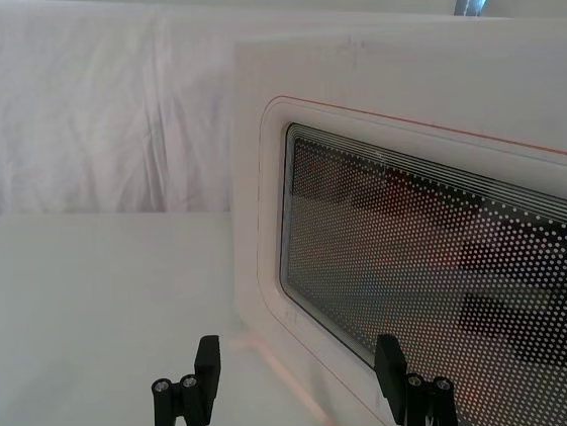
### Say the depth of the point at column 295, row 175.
10 inches.

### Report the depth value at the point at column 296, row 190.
10 inches.

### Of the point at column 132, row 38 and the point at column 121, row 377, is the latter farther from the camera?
No.

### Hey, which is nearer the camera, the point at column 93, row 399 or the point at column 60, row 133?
The point at column 93, row 399.

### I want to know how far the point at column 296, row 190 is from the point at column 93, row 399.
9 inches.

